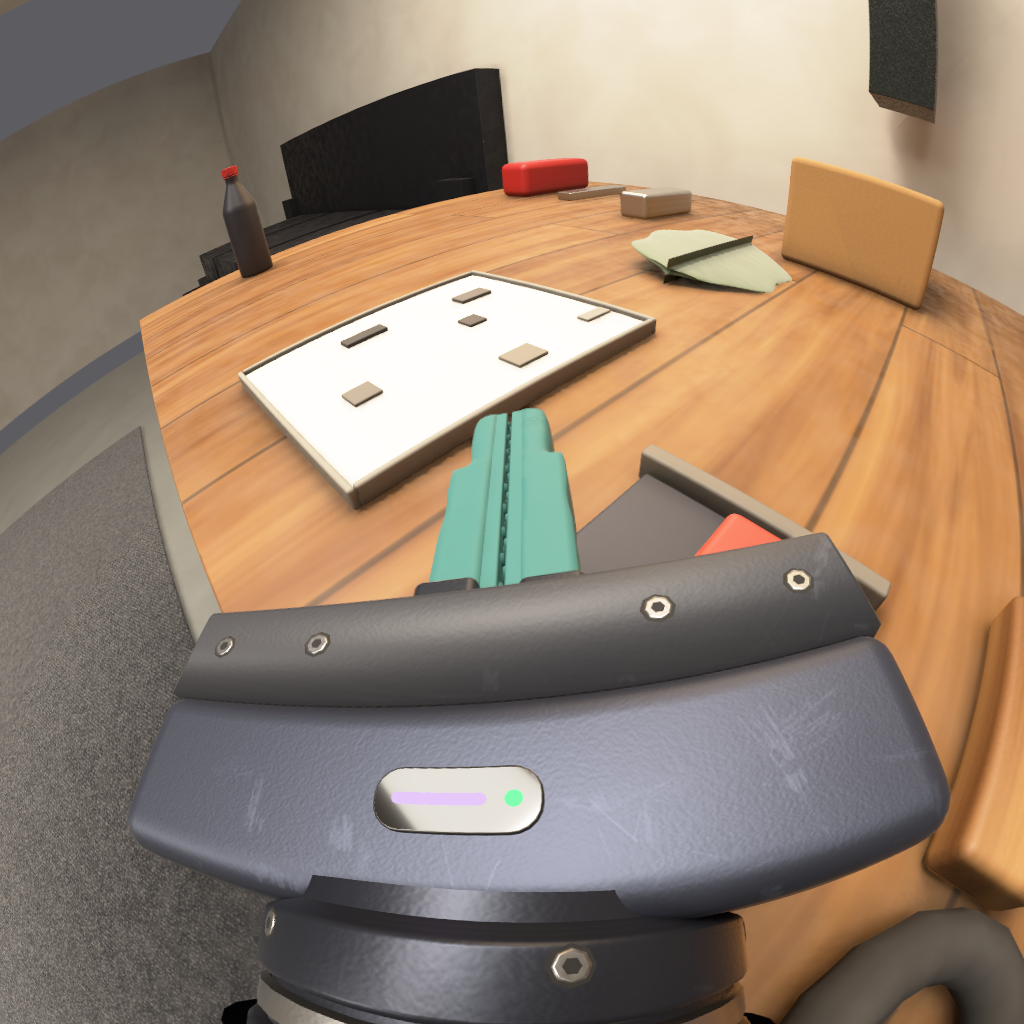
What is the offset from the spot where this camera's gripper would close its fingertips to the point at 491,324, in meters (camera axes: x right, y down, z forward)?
(-0.018, -0.126, 0.204)

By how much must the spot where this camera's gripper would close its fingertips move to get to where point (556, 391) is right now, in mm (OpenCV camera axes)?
(27, -53, 141)

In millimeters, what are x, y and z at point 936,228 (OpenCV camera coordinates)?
(522, -349, 329)

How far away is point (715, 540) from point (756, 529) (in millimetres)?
16

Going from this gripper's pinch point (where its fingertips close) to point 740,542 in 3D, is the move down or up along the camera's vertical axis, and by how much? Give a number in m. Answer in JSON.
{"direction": "down", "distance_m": 0.033}

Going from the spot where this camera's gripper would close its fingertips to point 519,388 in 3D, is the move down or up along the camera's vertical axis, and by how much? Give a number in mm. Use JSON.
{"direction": "up", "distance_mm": 49}

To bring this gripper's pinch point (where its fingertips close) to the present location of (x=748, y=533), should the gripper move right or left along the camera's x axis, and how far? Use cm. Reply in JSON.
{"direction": "right", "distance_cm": 7.3}

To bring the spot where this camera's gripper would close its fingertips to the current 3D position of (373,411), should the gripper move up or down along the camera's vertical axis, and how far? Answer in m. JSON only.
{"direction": "up", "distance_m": 0.038}

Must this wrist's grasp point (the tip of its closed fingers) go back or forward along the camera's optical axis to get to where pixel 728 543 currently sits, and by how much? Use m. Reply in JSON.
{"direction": "back", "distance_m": 0.018}

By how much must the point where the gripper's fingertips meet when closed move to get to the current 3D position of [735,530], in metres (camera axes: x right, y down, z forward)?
(0.069, 0.030, -0.014)

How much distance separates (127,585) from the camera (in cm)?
128.8

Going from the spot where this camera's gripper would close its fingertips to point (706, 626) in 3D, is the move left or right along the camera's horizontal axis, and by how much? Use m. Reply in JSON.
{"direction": "right", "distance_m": 0.023}

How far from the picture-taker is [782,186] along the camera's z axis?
2.994 feet

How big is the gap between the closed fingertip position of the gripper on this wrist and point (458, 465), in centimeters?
10.1

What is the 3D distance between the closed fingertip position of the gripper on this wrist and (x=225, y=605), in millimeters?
160

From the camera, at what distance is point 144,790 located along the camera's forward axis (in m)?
0.05

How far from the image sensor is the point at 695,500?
0.21m

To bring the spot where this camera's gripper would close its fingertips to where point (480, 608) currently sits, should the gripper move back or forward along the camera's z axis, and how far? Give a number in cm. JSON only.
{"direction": "back", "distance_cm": 8.5}
